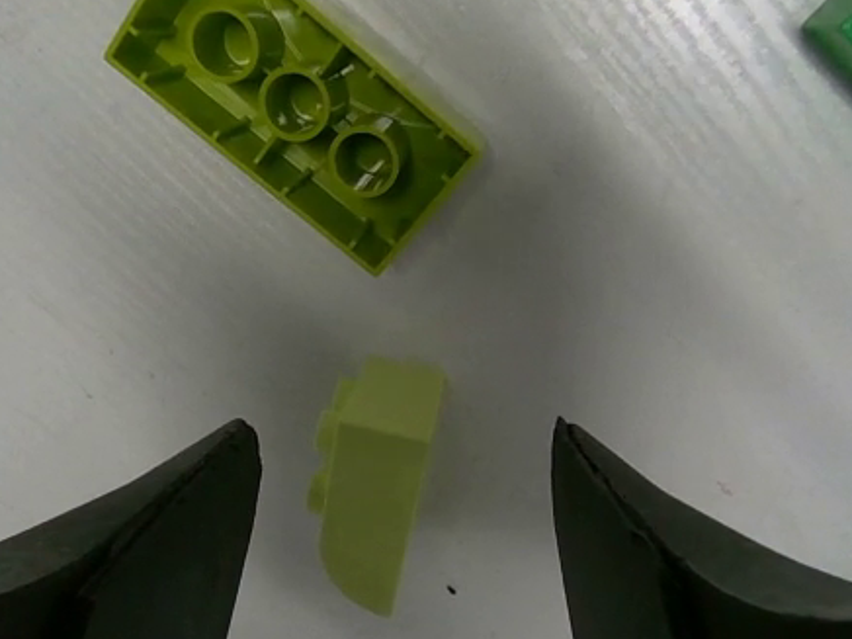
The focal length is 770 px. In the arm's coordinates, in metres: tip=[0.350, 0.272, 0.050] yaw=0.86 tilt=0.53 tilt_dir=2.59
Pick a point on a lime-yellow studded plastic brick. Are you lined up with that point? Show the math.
Lime-yellow studded plastic brick: pixel (378, 430)
Going straight down, the gripper lands at: (408, 423)
Gap right in the picture ≈ -0.006 m
Gap up in the picture ≈ -0.001 m
Picture right, in the arm's axes = (cos(yaw), sin(yaw)) = (cos(0.86), sin(0.86)) = (0.652, 0.758)
Picture up, in the arm's axes = (-sin(yaw), cos(yaw)) = (-0.758, 0.652)
Move = gap right × picture right + gap up × picture up = -0.006 × (0.652, 0.758) + (-0.001) × (-0.758, 0.652) = (-0.003, -0.005) m
Target = tip + move = (0.350, 0.272) + (-0.003, -0.005) = (0.347, 0.267) m
Length of the move = √((-0.003)² + (-0.005)²) = 0.006 m
Lined up (within 0.02 m)? 0.006 < 0.02, so yes
